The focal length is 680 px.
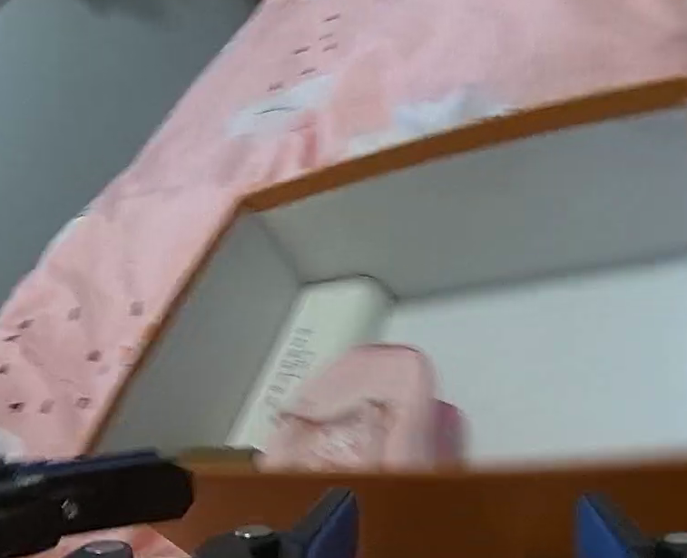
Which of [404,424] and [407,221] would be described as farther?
[407,221]

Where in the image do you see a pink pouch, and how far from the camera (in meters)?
(373, 405), 0.331 meters

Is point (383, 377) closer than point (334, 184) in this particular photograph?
Yes

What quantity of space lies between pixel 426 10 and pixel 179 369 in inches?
15.12

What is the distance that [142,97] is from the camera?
1.883 m

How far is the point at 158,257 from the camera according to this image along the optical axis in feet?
2.140

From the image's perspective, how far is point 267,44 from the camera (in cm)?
95.0

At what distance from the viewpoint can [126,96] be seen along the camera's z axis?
1.837m

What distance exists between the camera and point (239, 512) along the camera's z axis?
270mm

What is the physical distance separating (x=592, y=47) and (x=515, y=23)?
0.073m

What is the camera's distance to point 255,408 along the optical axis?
0.425 metres

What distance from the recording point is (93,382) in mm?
594

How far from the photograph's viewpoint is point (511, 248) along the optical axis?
40.7 cm

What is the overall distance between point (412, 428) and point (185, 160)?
22.16 inches

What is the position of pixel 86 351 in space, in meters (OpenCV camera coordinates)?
(-0.255, 0.065, 0.635)

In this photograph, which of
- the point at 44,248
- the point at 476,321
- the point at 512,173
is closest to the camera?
the point at 512,173

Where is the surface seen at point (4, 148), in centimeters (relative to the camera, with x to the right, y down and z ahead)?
(-85.6, -33.5, 152.8)

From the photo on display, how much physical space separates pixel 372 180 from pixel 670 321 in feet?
0.632

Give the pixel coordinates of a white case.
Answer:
(318,350)
